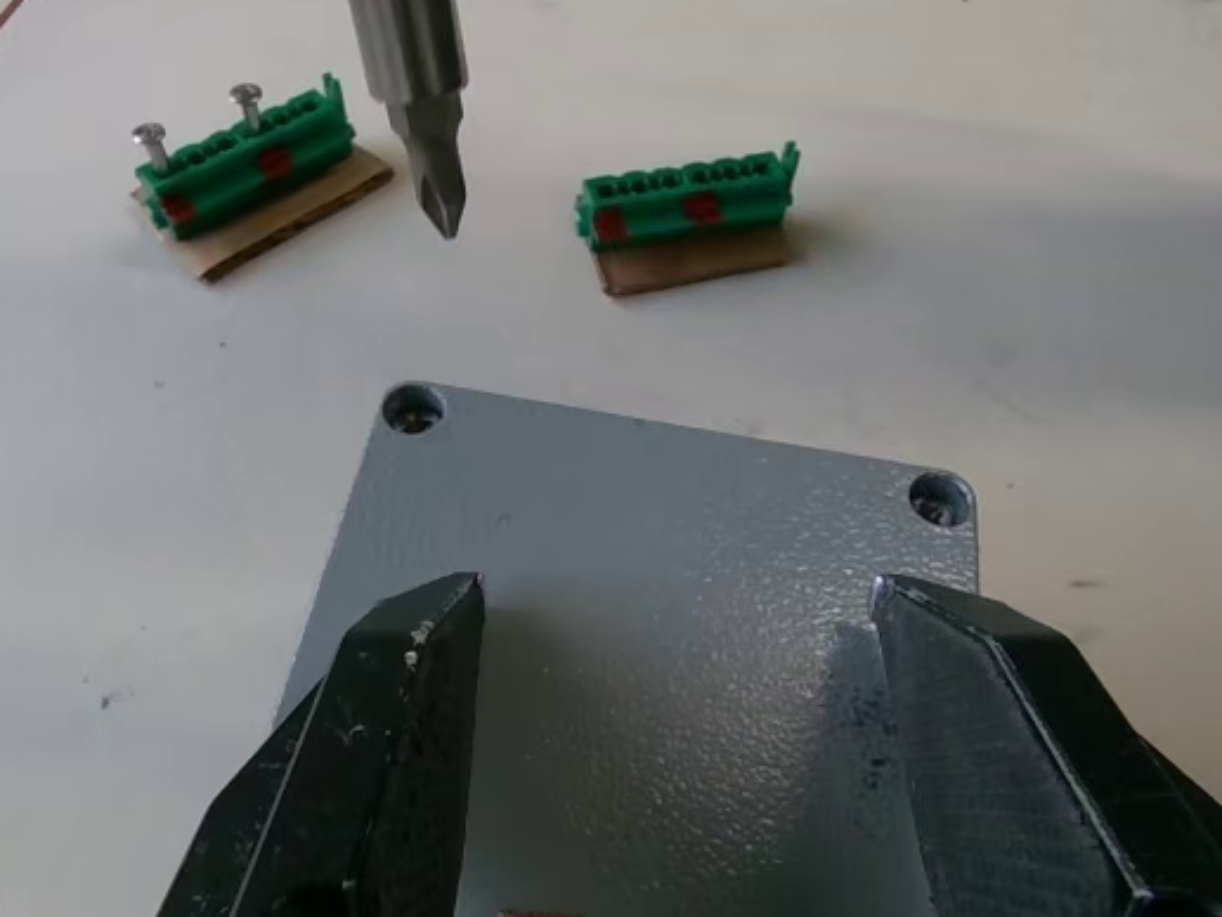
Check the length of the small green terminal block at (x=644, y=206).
~4.6 cm

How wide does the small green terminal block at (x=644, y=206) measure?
~1.4 cm

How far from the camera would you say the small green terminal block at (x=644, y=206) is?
~19.3 cm

